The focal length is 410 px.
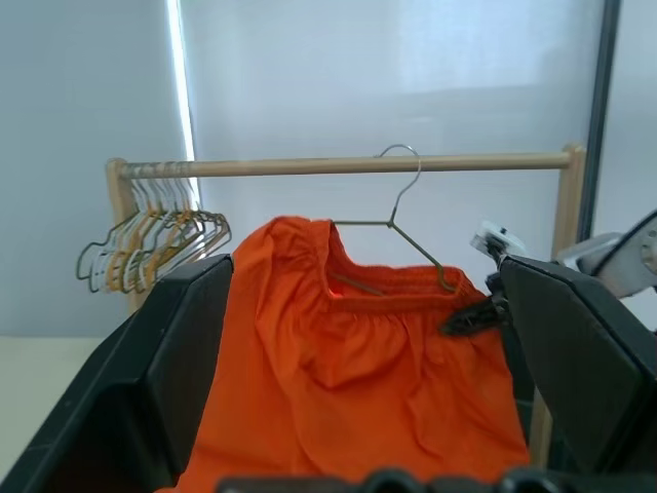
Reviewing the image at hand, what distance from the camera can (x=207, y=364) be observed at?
0.08 meters

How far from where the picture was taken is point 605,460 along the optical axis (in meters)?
0.07

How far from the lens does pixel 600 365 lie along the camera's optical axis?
69 mm

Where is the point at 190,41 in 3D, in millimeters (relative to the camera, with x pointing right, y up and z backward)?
(-357, 533, -1060)

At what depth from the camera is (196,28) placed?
1.05 meters

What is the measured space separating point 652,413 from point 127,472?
83 mm

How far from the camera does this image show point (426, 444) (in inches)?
15.82

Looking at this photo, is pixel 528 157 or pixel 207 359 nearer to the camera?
pixel 207 359

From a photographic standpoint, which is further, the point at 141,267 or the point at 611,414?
the point at 141,267

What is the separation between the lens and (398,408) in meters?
0.42

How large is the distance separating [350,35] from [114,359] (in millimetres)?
1078

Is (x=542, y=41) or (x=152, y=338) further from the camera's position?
(x=542, y=41)

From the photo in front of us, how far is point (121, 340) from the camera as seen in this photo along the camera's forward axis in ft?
0.22

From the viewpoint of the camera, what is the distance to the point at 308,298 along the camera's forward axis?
436 mm

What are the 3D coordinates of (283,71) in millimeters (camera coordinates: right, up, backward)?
(-111, 448, -1047)

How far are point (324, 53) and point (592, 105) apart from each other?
65.6 centimetres

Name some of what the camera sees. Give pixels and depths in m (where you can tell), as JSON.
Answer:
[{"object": "wire hanger", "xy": [392, 222]}, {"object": "wooden rail", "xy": [339, 164], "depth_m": 0.645}]

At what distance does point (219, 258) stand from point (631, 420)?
0.09m
